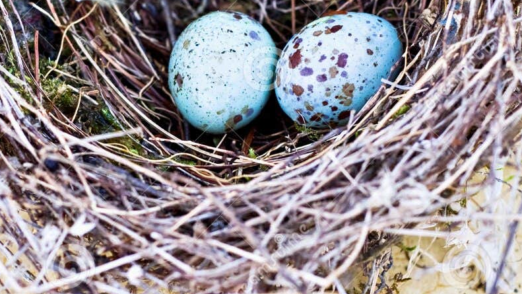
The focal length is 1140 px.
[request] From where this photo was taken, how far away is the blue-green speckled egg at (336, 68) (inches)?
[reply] The camera is 7.1 in from the blue-green speckled egg at (336, 68).
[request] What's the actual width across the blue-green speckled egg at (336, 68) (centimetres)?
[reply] Roughly 1.5 cm.
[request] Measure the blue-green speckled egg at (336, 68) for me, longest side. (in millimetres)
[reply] I make the blue-green speckled egg at (336, 68) about 22 mm.
